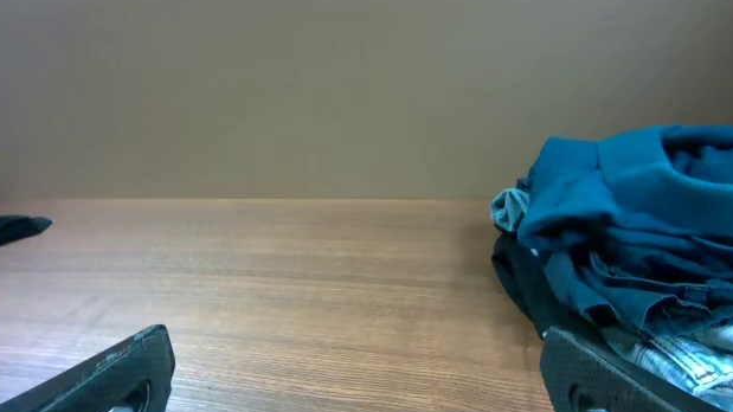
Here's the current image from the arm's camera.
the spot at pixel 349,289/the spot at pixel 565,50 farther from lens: the spot at pixel 565,50
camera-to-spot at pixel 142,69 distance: 606 mm
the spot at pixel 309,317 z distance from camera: 390 mm
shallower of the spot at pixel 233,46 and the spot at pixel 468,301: the spot at pixel 468,301
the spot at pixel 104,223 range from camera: 642 mm
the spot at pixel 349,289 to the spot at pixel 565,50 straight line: 410 mm
